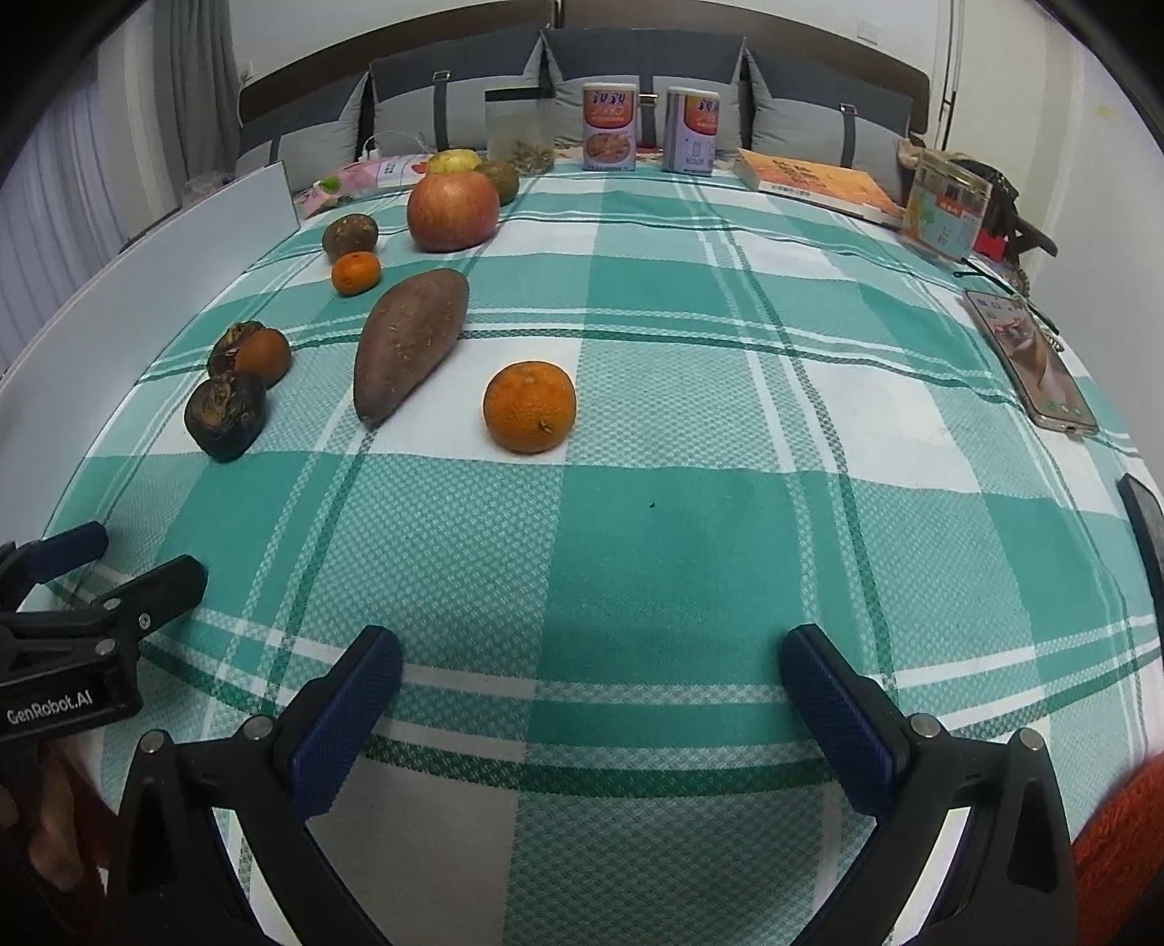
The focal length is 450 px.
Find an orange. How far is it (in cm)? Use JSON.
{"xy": [531, 405], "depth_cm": 14.0}
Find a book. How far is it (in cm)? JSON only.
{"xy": [850, 192], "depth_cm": 39.4}
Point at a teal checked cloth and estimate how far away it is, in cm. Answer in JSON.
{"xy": [802, 435], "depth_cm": 15.8}
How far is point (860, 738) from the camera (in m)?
0.065
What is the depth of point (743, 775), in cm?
8.9
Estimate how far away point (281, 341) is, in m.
0.180
